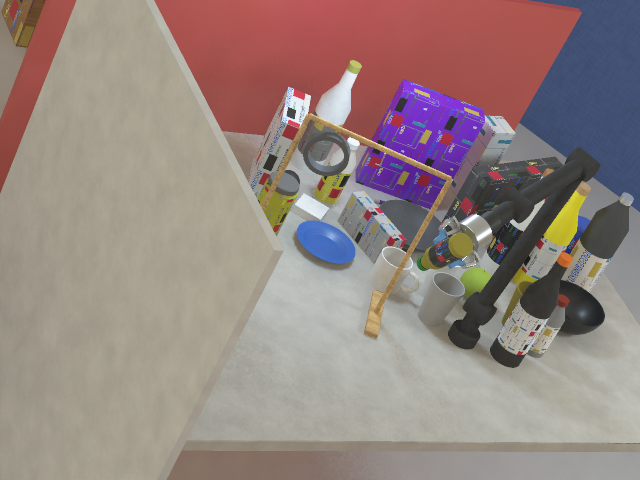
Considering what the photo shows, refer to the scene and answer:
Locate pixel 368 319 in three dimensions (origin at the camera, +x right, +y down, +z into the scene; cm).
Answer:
(10.6, 17.4, 416.7)

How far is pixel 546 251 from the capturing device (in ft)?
14.667

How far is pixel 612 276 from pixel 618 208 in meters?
1.927

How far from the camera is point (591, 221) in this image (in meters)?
4.476

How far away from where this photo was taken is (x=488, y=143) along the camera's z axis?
4.645 m

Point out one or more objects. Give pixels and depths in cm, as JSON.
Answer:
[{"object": "box", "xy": [421, 138], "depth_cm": 452.6}]

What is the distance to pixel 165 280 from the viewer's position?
3.696m

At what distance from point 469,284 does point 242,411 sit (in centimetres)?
81.0

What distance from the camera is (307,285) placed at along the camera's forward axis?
4.193m

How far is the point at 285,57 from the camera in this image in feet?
15.187

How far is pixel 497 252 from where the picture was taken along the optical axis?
4.490 meters

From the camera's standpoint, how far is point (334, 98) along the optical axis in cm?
444.0

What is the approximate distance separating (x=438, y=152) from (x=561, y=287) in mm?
433

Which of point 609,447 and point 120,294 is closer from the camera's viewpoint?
point 120,294

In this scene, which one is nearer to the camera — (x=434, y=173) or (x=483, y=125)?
(x=434, y=173)

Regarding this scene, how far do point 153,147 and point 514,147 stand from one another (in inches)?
123.51

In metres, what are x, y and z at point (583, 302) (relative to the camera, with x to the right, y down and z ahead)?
(0.625, 0.148, 4.526)

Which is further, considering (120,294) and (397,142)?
(397,142)
